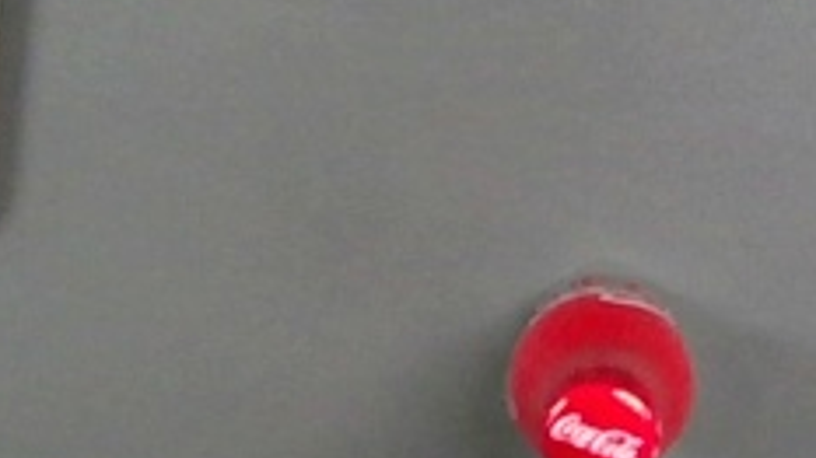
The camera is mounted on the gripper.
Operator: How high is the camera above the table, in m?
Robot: 0.478
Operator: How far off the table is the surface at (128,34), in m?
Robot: 0.000
